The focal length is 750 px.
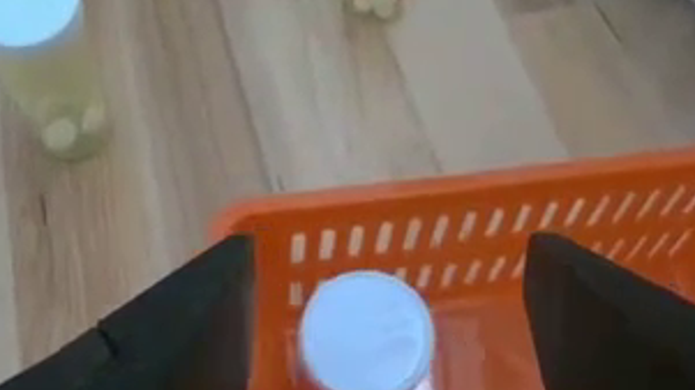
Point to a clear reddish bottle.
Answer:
[365,349]

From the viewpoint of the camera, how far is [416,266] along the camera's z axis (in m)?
0.200

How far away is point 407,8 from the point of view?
10.54 inches

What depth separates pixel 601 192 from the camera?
18.6 cm

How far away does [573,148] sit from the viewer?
249 mm

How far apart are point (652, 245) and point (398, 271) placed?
0.248 feet

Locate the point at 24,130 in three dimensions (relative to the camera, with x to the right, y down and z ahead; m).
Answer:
(-0.101, -0.020, 0.230)

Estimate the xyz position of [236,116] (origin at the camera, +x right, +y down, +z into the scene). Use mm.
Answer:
(-36, -26, 241)

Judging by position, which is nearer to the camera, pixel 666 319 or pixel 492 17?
pixel 666 319

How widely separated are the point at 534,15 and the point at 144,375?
0.786 ft

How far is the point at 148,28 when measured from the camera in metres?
0.251

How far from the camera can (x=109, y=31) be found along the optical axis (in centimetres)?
25.0

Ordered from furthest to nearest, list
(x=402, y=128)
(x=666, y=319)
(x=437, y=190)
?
(x=402, y=128) > (x=437, y=190) > (x=666, y=319)

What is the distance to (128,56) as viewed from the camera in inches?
9.68

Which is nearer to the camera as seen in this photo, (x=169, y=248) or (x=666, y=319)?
(x=666, y=319)

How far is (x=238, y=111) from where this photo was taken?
0.791ft

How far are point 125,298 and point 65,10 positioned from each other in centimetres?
8.2

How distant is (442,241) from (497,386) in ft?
0.159
